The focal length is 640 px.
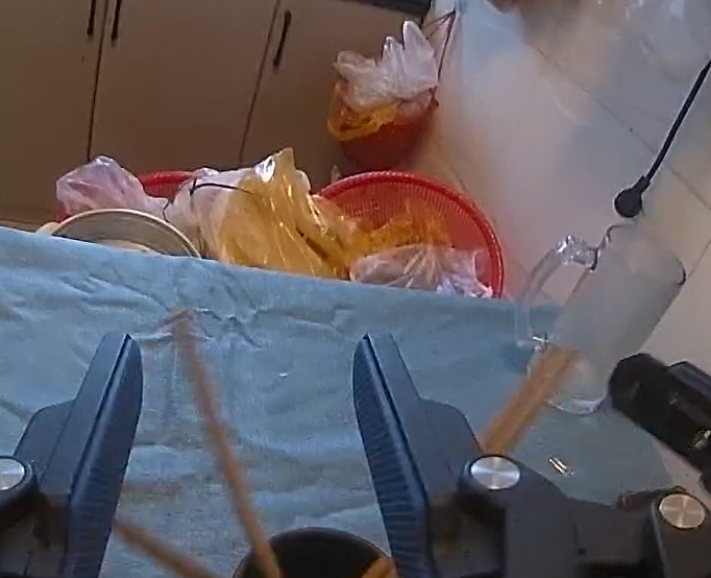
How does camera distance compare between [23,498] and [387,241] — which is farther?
[387,241]

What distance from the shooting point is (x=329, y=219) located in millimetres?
926

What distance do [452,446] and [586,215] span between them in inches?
31.52

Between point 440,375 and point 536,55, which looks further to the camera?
point 536,55

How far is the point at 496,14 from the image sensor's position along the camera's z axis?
1.070 metres

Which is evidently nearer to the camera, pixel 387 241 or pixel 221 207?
pixel 221 207

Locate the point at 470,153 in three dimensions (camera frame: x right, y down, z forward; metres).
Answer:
(0.213, -0.239, 1.141)

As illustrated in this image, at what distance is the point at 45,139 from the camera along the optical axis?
4.446 ft

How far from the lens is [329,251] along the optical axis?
0.895 m

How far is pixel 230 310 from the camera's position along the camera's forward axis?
1.651 ft

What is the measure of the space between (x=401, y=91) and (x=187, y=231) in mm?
562

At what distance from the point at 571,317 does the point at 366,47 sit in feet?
3.393

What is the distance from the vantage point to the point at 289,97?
1416mm

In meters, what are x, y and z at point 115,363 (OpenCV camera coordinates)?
(-0.042, 0.014, 0.109)

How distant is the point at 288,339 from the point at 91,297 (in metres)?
0.156

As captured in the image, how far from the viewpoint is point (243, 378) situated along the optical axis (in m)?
0.456

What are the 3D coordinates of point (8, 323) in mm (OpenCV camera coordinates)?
(-242, 32, 407)

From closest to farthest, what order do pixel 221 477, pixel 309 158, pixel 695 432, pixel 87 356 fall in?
pixel 695 432
pixel 221 477
pixel 87 356
pixel 309 158

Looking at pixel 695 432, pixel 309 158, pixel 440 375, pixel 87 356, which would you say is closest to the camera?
pixel 695 432

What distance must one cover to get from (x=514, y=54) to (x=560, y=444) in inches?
28.72

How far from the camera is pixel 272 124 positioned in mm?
1454

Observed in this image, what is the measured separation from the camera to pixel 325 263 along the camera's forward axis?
2.897 ft

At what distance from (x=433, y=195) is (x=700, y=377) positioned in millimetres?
823
